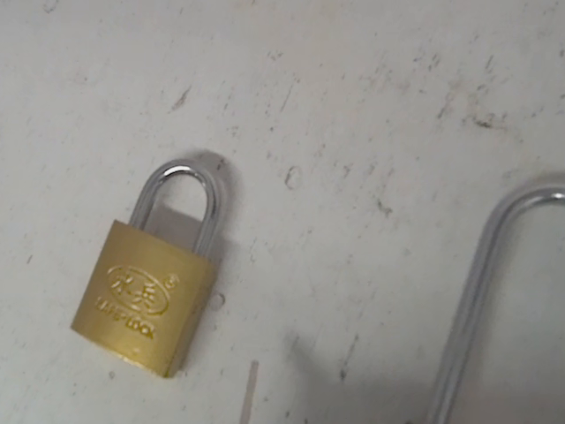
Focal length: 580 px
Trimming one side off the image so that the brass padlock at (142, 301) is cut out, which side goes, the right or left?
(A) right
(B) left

B

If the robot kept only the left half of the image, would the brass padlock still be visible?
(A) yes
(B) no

A

